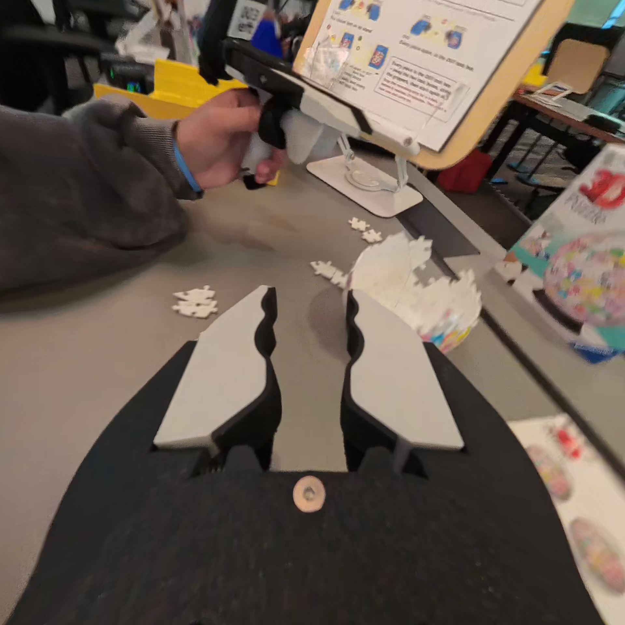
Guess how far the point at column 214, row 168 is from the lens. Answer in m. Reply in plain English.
Relative to the camera, the point at column 214, row 168 sits at a depth of 0.297 meters.
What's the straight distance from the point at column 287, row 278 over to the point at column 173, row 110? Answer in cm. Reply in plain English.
The distance of the point at column 287, row 278 from the point at column 173, row 110 is about 32.0 centimeters.
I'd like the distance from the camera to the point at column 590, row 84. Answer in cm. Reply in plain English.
From the viewpoint of this photo, the point at column 590, row 84 is 175.6 centimeters away.
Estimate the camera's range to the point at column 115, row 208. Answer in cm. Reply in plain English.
The estimated depth of the point at column 115, row 208 from the camera is 27.8 centimeters.
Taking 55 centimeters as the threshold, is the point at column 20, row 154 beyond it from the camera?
no
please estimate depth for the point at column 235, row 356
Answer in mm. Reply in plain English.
Relative to the camera, the point at column 235, row 356 sits at a depth of 85 millimeters.
